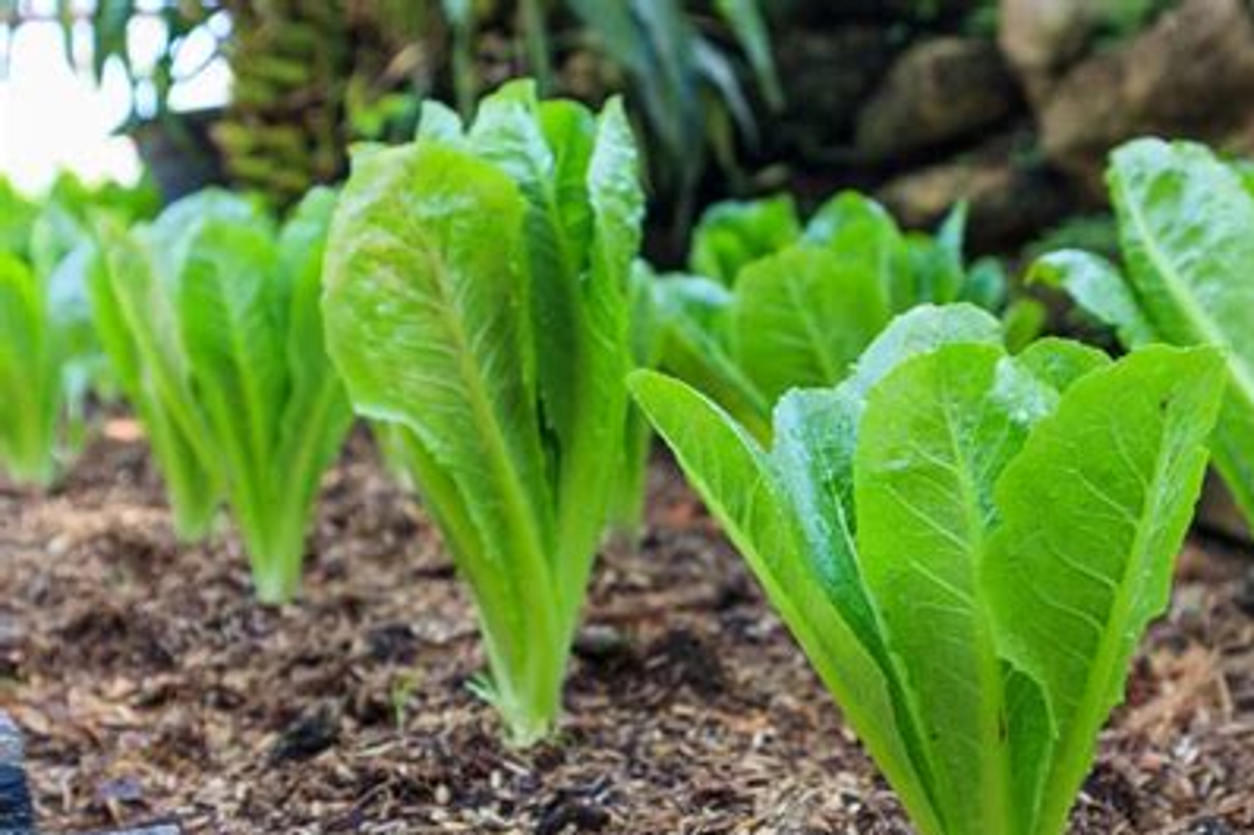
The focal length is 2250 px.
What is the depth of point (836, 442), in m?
0.710
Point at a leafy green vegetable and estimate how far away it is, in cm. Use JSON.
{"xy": [968, 571], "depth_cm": 67.3}
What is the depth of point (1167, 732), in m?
0.913
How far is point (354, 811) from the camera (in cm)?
81.6
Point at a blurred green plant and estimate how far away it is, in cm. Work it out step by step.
Position in the image: (228, 367)
Edges: (193, 196), (281, 600)
Size in the image = √((281 - 193)² + (600 - 196)²) = 413 px
Physical size ≈ 19.1 cm
Distance from the camera = focal length × physical size / size in the image = 2250 × 19.1 / 413 = 104.1 cm
